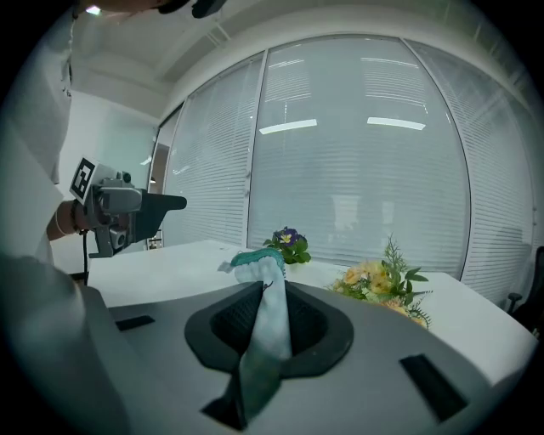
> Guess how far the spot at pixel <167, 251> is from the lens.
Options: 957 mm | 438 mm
438 mm
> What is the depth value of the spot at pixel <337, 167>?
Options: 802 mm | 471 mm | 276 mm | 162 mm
471 mm
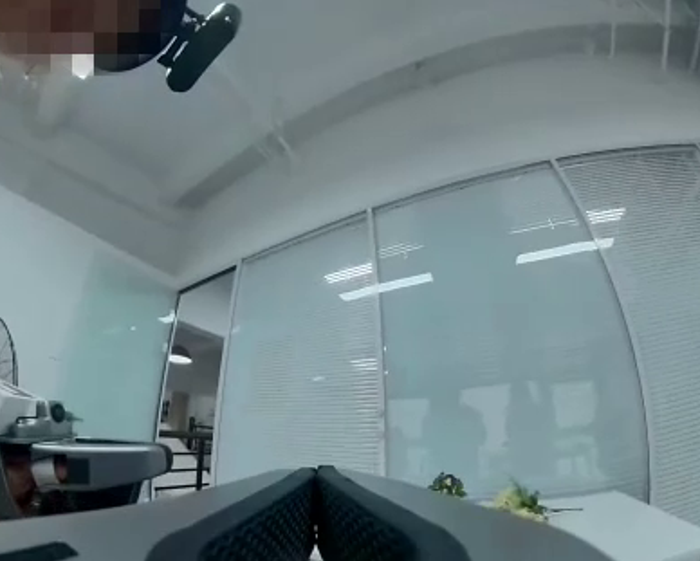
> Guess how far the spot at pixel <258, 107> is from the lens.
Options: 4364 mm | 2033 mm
2033 mm
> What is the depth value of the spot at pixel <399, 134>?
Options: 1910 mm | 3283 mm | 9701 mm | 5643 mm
1910 mm
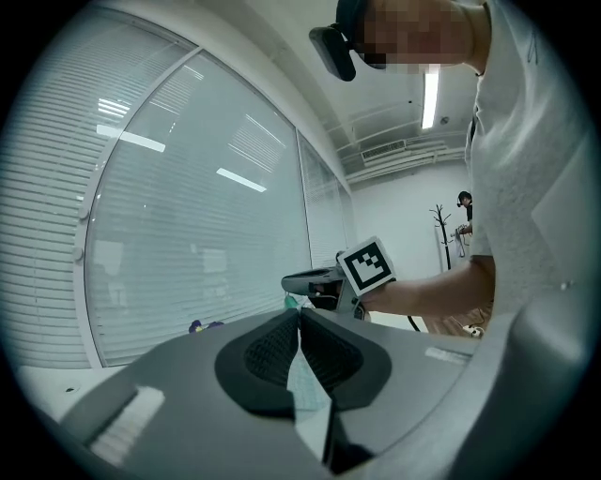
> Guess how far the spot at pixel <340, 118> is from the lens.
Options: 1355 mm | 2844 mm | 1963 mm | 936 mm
1963 mm
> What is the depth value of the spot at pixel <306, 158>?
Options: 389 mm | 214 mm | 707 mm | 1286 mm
1286 mm
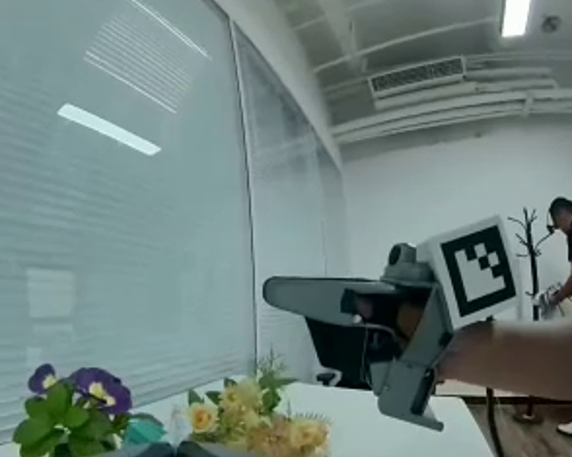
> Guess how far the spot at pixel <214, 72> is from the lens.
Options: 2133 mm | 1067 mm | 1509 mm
1067 mm
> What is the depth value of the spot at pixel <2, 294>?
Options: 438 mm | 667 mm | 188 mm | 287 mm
287 mm
